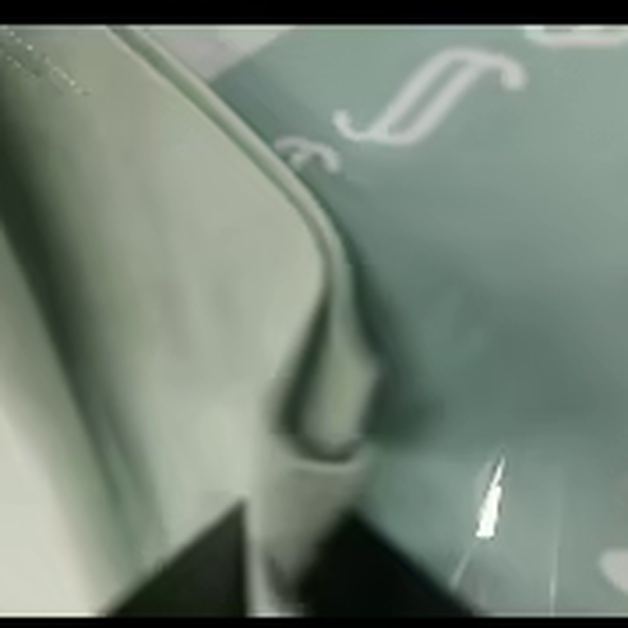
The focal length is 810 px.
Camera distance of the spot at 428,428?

Roughly 16.1 cm from the viewpoint.

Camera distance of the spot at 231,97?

Roughly 14.8 cm from the viewpoint.

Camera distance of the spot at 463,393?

Roughly 15.3 cm from the viewpoint.

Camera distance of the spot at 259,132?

Roughly 14.8 cm from the viewpoint.

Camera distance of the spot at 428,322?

Roughly 15.0 cm from the viewpoint.

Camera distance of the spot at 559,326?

Roughly 13.9 cm from the viewpoint.

